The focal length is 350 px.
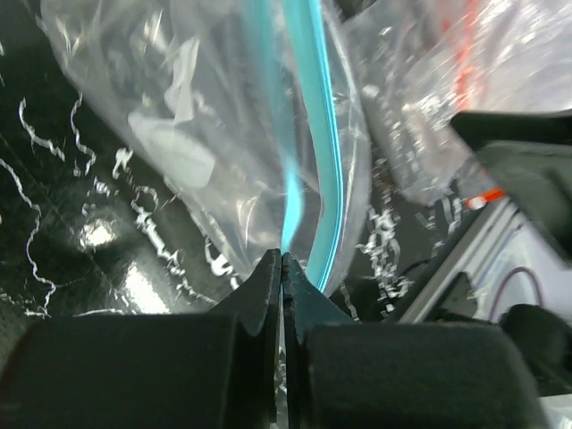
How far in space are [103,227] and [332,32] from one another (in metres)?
0.297

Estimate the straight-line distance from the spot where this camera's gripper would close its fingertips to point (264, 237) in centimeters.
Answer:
16.6

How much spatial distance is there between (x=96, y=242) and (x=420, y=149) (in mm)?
384

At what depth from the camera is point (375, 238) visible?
1.318 feet

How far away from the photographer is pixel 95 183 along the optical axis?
0.238 m

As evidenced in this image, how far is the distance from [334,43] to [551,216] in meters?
0.274

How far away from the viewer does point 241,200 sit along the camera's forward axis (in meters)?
0.303

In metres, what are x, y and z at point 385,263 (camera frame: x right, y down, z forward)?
(0.116, 0.054, 0.410)

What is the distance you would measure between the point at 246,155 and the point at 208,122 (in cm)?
4.2

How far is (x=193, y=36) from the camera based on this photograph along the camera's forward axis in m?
0.289

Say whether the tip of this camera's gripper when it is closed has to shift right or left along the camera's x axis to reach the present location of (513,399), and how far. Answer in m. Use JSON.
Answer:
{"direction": "right", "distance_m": 0.021}

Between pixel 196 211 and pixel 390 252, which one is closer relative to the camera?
pixel 196 211

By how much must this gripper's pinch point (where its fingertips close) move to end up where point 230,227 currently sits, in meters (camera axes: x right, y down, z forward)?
(-0.046, -0.011, 0.146)

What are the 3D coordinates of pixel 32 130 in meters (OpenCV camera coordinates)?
(-0.161, -0.055, 0.218)

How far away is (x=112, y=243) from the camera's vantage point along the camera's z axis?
9.56 inches

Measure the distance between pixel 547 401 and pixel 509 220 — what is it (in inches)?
13.37

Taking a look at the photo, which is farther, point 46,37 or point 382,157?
point 382,157

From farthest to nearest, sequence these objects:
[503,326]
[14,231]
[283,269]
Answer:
[503,326] > [14,231] > [283,269]

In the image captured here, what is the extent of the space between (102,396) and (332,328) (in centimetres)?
2.1

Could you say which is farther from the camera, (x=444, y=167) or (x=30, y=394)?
(x=444, y=167)

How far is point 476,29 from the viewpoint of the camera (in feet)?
1.250

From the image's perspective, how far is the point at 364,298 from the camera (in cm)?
38.9

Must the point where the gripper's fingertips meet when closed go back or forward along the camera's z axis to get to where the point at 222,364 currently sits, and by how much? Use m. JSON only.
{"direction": "back", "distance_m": 0.115}

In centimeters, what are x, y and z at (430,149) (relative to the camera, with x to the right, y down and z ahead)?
(18.8, -9.0, 45.7)

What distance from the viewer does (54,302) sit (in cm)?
22.2

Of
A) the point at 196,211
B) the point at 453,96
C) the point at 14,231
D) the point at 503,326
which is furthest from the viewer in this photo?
the point at 453,96

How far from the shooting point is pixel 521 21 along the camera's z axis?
37.5 centimetres
